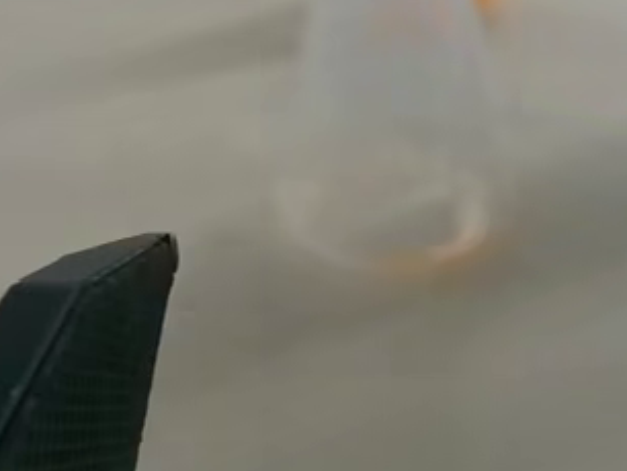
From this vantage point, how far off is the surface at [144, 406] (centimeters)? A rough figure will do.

9 cm

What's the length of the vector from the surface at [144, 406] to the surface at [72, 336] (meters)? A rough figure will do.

0.02 m

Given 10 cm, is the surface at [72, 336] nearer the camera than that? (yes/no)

yes

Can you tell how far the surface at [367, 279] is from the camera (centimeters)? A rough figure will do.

27 cm

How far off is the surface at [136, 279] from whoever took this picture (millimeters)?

90 mm

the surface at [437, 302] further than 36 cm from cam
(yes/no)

no

